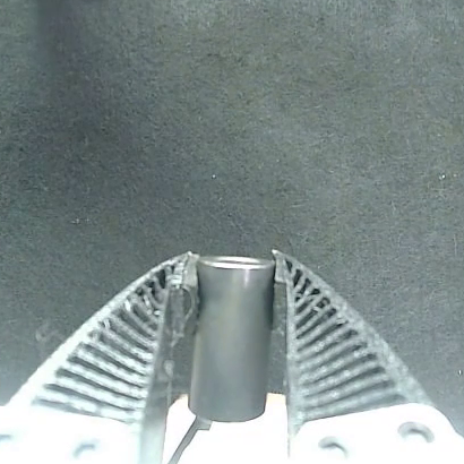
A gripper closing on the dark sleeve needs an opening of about 1.8 cm.
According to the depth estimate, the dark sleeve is 12.1 cm from the camera.
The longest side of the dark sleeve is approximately 3.9 cm.
